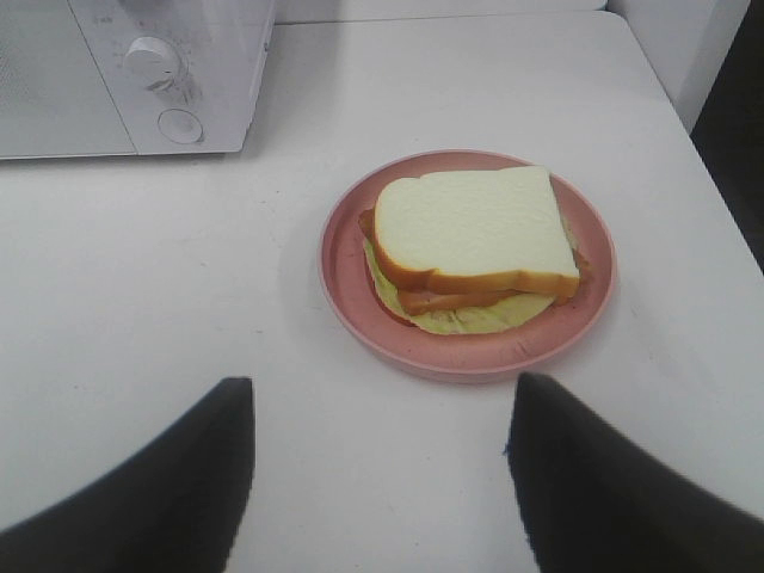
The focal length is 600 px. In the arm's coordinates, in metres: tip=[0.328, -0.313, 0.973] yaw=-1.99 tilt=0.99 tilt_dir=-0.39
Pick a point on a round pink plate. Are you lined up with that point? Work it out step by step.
Round pink plate: pixel (585, 314)
Going straight down, the gripper lands: below the picture
Error right in the picture ≈ 0.135 m
Error up in the picture ≈ 0.162 m
Picture right, in the arm's axes = (cos(yaw), sin(yaw)) = (cos(-1.99), sin(-1.99)) = (-0.407, -0.913)
Picture up, in the arm's axes = (-sin(yaw), cos(yaw)) = (0.913, -0.407)
Move = error right * picture right + error up * picture up = 0.135 * (-0.407, -0.913) + 0.162 * (0.913, -0.407) = (0.093, -0.189) m
New position = tip + move = (0.328, -0.313) + (0.093, -0.189) = (0.421, -0.502) m
Length of the move = sqrt(0.093^2 + (-0.189)^2) = 0.211 m
Lined up (within 0.02 m)? 0.211 >= 0.02, so no
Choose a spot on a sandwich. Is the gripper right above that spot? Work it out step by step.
Sandwich: pixel (468, 244)
Going straight down, the gripper lands: below the picture
Error right in the picture ≈ 0.056 m
Error up in the picture ≈ 0.198 m
Picture right, in the arm's axes = (cos(yaw), sin(yaw)) = (cos(-1.99), sin(-1.99)) = (-0.407, -0.913)
Picture up, in the arm's axes = (-sin(yaw), cos(yaw)) = (0.913, -0.407)
Move = error right * picture right + error up * picture up = 0.056 * (-0.407, -0.913) + 0.198 * (0.913, -0.407) = (0.158, -0.132) m
New position = tip + move = (0.328, -0.313) + (0.158, -0.132) = (0.486, -0.445) m
Length of the move = sqrt(0.158^2 + (-0.132)^2) = 0.206 m
Lined up (within 0.02 m)? 0.206 >= 0.02, so no
